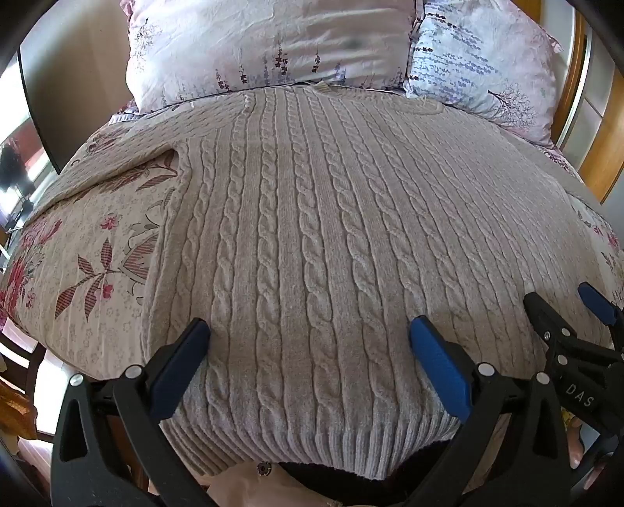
**Of the ribbed hem at column 312, row 444 and the spot at pixel column 400, row 118, which sits deeper in the scene? (Use 'none' if it's out of view.)**
The spot at pixel column 400, row 118

**What is the true 3D distance from the spot at pixel column 445, row 213 to the spot at pixel column 400, row 406? A rough figure will do.**
13 cm

